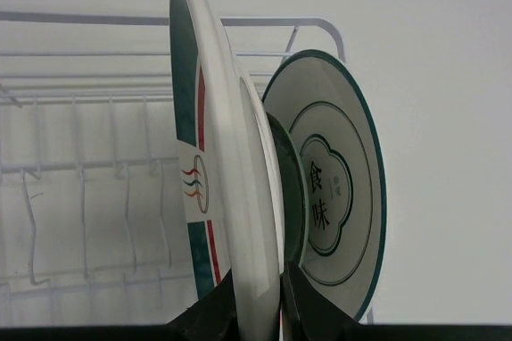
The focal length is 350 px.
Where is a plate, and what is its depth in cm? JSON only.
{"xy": [313, 95], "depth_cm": 23.9}
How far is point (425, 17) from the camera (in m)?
0.418
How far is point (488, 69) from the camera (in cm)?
43.3
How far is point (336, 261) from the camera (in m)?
0.240
